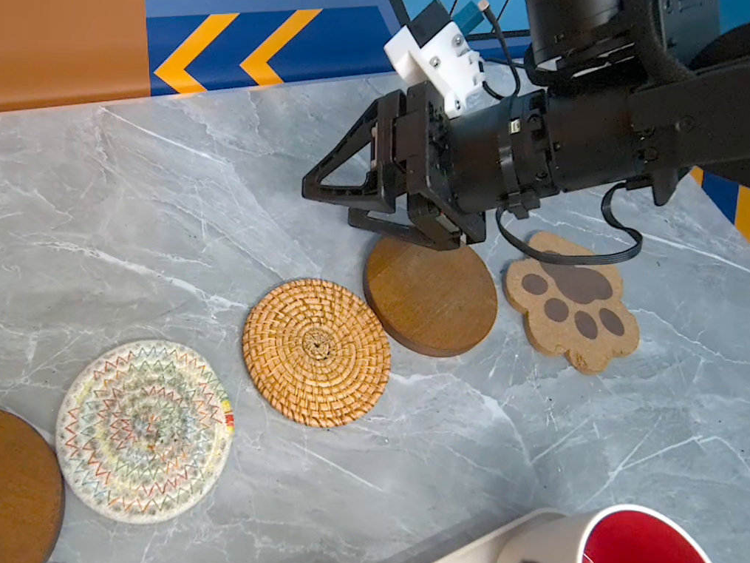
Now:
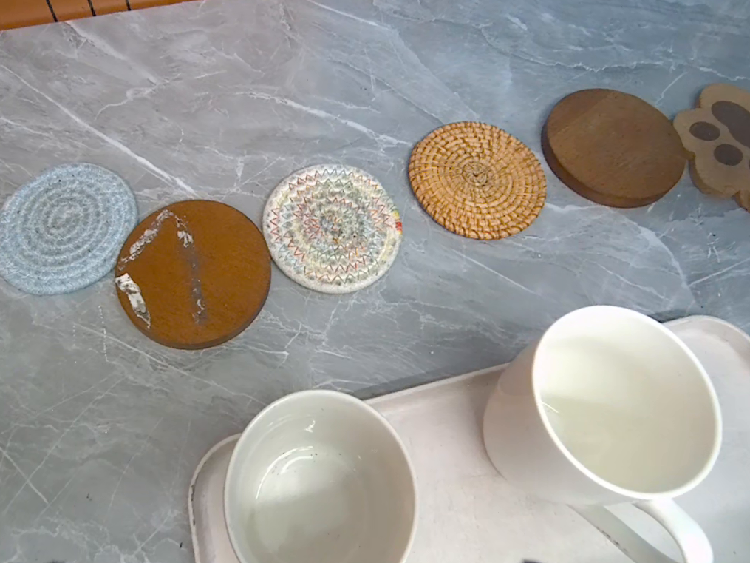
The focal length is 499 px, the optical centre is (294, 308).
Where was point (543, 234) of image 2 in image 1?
[389, 412]
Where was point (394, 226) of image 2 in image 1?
[224, 420]
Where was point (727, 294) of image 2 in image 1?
[566, 469]
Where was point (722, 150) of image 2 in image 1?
[551, 305]
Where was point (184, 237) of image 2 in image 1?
out of view
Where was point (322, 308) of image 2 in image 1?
[132, 545]
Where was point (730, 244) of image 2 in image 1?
[565, 409]
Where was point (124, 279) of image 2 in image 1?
out of view
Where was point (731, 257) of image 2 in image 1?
[567, 424]
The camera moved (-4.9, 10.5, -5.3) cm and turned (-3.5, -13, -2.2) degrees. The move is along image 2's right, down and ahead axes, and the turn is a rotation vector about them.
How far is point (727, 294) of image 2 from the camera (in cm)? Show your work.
In image 1: (566, 469)
Lens distortion: small, but non-square pixels can throw off triangulation
Depth by eye ≈ 36.1 cm
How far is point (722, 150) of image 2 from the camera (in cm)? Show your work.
In image 1: (551, 305)
Lens distortion: small, but non-square pixels can throw off triangulation
Depth by eye ≈ 40.7 cm
